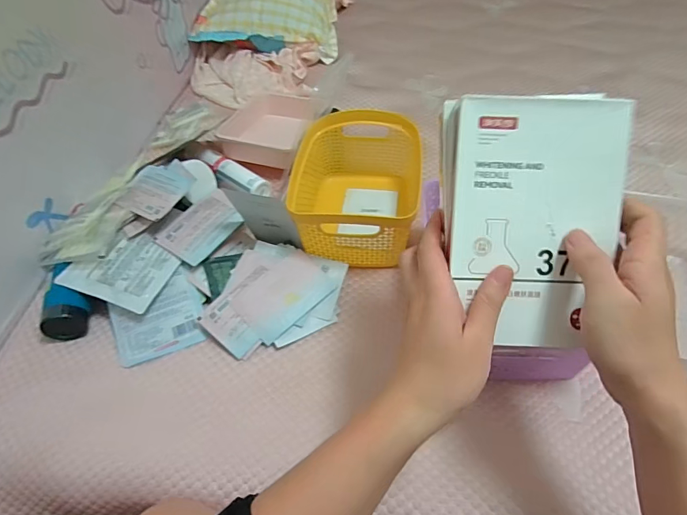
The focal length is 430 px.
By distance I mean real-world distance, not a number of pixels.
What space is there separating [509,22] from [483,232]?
1.04 meters

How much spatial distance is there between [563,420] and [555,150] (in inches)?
11.65

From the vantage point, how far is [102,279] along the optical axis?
0.55 metres

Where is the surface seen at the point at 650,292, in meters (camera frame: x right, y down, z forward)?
(0.201, 0.023, 0.275)

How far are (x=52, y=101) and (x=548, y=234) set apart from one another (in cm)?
65.7

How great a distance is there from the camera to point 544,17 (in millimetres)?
1102

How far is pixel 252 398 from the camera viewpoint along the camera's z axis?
0.49 m

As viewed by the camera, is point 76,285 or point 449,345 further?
point 76,285

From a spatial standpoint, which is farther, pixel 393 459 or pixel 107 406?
pixel 107 406

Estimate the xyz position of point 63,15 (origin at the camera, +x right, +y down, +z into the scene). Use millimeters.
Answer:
(-399, -345, 632)

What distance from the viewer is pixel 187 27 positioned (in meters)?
0.96

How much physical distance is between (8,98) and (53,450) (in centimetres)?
42.3

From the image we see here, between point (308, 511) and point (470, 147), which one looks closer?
point (308, 511)

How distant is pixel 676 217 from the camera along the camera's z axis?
2.089 ft

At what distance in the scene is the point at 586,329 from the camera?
28.9 centimetres

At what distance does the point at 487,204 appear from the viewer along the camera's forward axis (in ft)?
1.07

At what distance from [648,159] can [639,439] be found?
605 mm

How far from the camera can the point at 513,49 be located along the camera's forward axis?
1036 millimetres

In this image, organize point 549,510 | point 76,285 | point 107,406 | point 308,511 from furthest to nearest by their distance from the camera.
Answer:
1. point 76,285
2. point 107,406
3. point 549,510
4. point 308,511

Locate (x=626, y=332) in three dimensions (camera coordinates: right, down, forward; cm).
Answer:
(18.4, 4.9, 27.4)

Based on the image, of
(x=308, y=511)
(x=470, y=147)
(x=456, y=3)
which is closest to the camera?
(x=308, y=511)

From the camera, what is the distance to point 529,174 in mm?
322

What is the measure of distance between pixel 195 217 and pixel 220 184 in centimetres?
11.2
